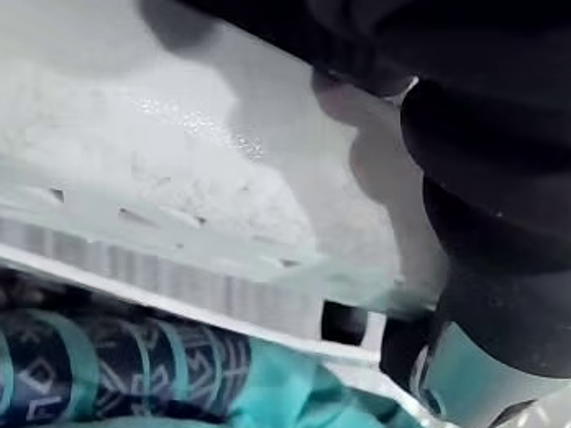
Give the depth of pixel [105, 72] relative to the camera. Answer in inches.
2.7in
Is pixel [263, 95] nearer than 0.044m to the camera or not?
no
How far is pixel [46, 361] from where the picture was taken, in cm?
9.9cm
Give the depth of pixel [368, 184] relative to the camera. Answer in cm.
7.4cm
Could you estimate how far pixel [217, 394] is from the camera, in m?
0.118m
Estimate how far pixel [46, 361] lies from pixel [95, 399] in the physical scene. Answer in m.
0.012m
